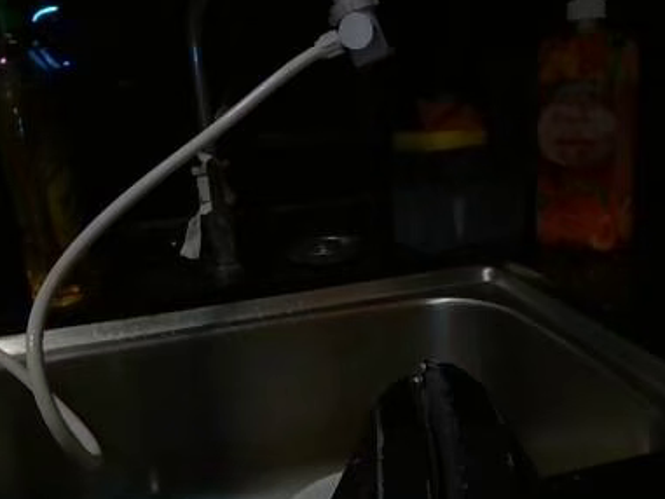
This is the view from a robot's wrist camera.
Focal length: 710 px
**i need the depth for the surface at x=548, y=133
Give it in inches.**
26 in

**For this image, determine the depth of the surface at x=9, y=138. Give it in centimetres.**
63 cm

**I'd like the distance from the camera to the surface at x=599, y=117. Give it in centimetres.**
63 cm

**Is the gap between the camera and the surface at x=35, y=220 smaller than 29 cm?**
no

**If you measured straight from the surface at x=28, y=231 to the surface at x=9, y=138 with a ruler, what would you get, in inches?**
3 in

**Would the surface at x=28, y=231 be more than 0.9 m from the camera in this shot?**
no

